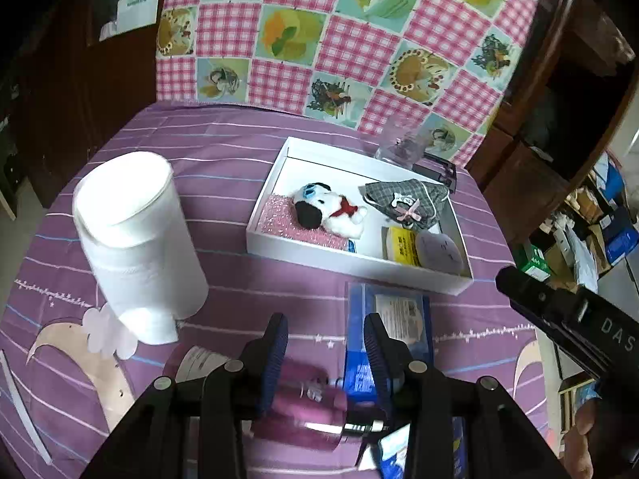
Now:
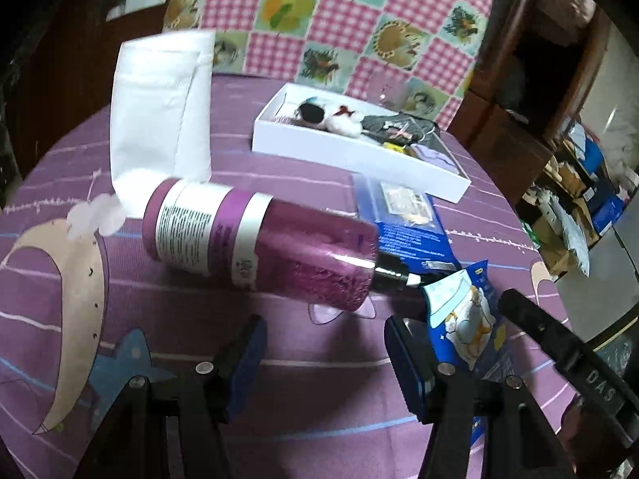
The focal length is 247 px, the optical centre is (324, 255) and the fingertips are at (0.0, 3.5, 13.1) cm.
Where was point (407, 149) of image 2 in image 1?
[414, 233]
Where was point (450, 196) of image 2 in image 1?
[449, 291]
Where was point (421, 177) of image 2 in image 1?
[419, 279]
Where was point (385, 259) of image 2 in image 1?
[354, 416]
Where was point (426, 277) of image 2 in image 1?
[388, 424]
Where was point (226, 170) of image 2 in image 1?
[222, 284]
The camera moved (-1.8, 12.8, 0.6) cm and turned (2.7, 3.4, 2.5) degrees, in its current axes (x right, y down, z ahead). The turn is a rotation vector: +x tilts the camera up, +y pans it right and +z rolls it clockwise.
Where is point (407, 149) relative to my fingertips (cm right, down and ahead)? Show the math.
In image 1: (414, 233)
Lens distortion: too large to triangulate
Depth by eye ≈ 29.8 cm
Right of the camera ≈ 11.2 cm
Down from the camera ≈ -14.3 cm
From the fingertips = (right, down, depth) - fingertips = (11.2, -14.3, 29.8) - (0.0, 3.5, 13.1) = (11.2, -17.8, 16.7) cm
Between the fingers? no
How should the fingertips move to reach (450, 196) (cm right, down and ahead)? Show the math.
In image 1: (449, 291)
Lens distortion: too large to triangulate
Depth by eye ≈ 28.2 cm
Right of the camera ≈ 16.2 cm
Down from the camera ≈ -7.6 cm
From the fingertips = (right, down, depth) - fingertips = (16.2, -7.6, 28.2) - (0.0, 3.5, 13.1) = (16.2, -11.1, 15.1) cm
Between the fingers? no
